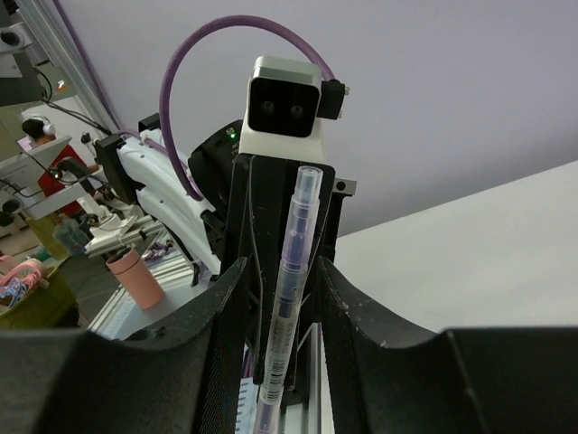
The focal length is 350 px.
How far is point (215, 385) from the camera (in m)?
0.076
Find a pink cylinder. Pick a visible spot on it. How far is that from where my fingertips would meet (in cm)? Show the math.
Where the fingertips would meet: pixel (282, 267), depth ≈ 14.9 cm
Pink cylinder: pixel (131, 271), depth ≈ 76.3 cm
Ahead = object depth - fingertip depth = 76.3 - 14.9 = 61.4 cm
Right of the fingertips ≈ -33.7 cm
Down from the fingertips ≈ 9.6 cm
Total distance = √(ahead² + right² + down²) = √(61.4² + (-33.7)² + 9.6²) = 70.7 cm
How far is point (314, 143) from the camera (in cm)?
22.8
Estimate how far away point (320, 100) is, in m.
0.217
